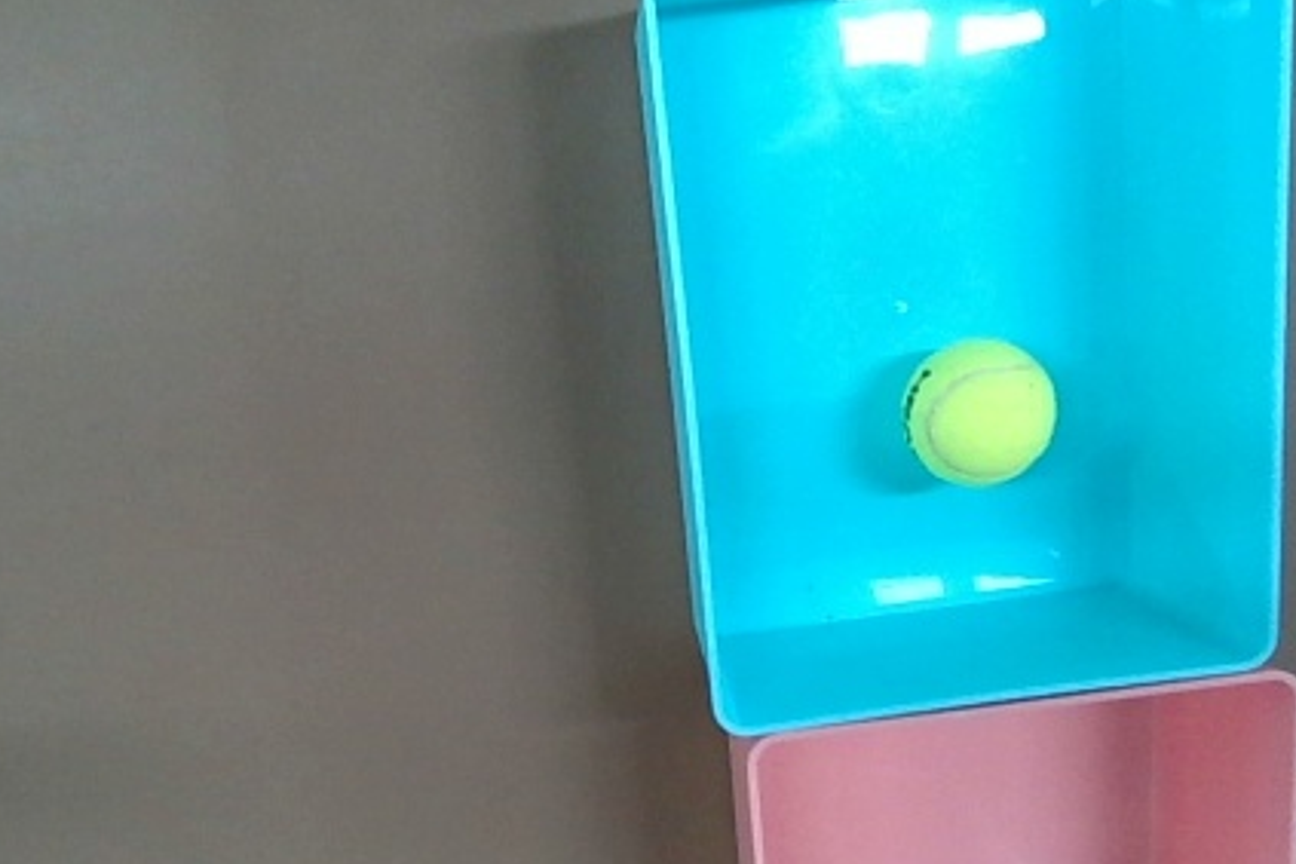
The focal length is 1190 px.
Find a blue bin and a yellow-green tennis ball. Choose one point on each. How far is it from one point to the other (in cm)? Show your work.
Blue bin: pixel (985, 111), depth: about 54.2 cm
Yellow-green tennis ball: pixel (975, 396), depth: about 51.7 cm
Difference across the image: about 13.5 cm
Depth difference = 54.2 - 51.7 = 2.5 cm
Total distance = sqrt(difference across the image^2 + depth difference^2) = sqrt(13.5^2 + 2.5^2) = 13.7 cm
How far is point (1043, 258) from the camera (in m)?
0.558
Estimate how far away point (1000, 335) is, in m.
0.567
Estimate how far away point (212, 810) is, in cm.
61.4
